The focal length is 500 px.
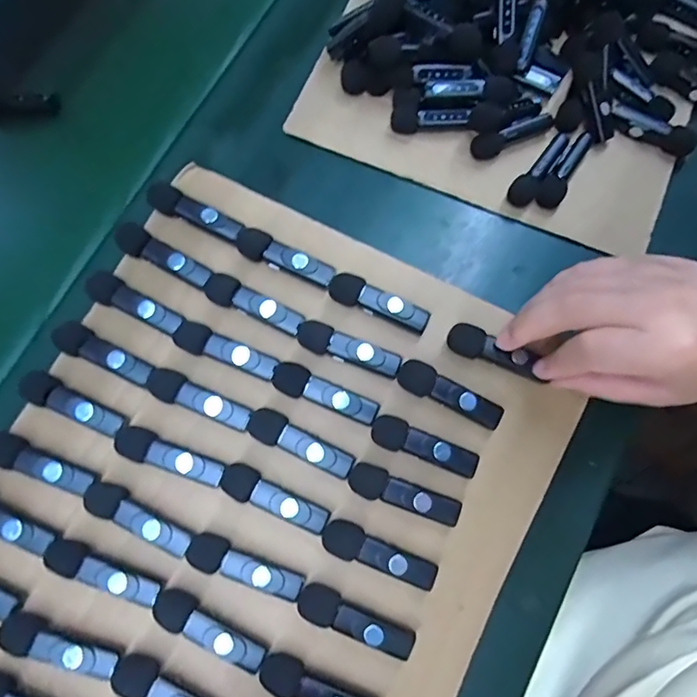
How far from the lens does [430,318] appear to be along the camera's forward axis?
0.317m

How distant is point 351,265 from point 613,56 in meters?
0.268

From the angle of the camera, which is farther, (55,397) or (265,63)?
(265,63)

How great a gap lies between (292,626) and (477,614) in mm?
105

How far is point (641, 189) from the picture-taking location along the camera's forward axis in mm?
385

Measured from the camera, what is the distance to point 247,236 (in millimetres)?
323

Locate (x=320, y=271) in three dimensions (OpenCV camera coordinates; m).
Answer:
(-0.017, -0.049, 0.317)

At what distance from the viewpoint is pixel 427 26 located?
37.2 centimetres

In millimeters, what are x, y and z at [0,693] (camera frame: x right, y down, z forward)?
(-183, 181, 264)

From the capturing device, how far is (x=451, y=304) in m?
0.319

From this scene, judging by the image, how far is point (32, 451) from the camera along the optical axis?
29.0cm

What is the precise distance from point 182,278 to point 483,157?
242 mm

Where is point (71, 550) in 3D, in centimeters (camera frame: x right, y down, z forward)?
(-15.4, 11.3, 28.1)

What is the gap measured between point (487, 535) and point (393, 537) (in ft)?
0.189

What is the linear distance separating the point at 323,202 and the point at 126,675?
0.327 m

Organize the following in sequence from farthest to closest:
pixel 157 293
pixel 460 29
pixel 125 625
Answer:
pixel 460 29 > pixel 157 293 > pixel 125 625

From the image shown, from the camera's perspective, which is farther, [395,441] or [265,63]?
[265,63]

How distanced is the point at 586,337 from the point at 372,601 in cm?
18.6

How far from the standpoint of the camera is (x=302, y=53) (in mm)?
424

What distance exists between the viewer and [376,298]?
0.309 metres

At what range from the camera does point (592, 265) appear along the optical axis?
0.941 feet

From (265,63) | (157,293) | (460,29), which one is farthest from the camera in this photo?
(265,63)
